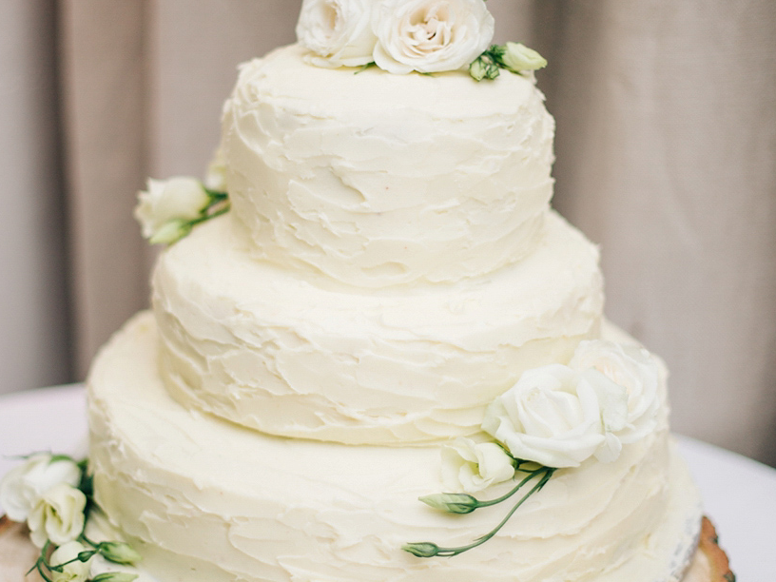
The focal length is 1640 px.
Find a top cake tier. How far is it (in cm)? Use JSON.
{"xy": [386, 168], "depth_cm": 77.0}
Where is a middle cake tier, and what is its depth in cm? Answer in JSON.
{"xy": [363, 339], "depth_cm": 76.5}
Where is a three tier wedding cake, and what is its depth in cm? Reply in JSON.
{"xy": [385, 368], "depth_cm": 76.7}
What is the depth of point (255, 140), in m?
0.795
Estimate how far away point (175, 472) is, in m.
0.784
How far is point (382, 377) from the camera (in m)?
0.770
